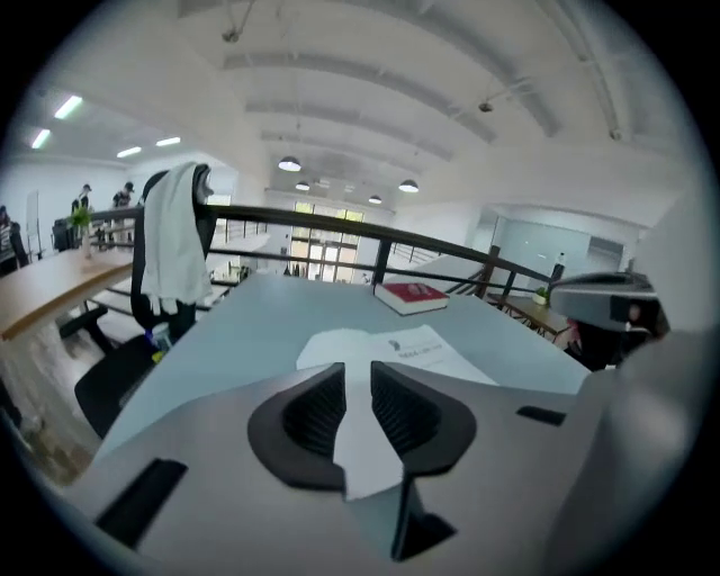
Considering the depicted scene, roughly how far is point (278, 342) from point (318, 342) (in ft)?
0.280

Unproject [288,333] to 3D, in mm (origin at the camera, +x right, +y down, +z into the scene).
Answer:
(-159, 113, 359)

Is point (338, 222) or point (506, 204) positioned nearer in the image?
point (338, 222)

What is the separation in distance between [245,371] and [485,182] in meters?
5.086

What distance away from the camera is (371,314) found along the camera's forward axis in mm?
513

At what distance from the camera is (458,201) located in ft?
12.994

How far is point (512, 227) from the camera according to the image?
386.8cm

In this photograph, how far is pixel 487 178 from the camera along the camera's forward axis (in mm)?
3087

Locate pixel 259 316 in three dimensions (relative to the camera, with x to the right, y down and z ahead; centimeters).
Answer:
(-25.1, 8.3, 38.9)

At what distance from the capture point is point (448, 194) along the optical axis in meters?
4.299

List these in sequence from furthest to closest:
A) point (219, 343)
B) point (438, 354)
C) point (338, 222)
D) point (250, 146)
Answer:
1. point (250, 146)
2. point (338, 222)
3. point (438, 354)
4. point (219, 343)

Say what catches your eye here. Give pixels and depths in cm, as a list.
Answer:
- red book [412, 297]: 57.4 cm

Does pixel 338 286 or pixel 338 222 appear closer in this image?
pixel 338 286

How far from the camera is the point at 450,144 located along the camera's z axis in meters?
3.372

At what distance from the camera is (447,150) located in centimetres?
365.4

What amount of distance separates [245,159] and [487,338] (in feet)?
19.355

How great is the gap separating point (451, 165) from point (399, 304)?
562.3 centimetres

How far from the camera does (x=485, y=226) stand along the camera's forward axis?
4353 mm
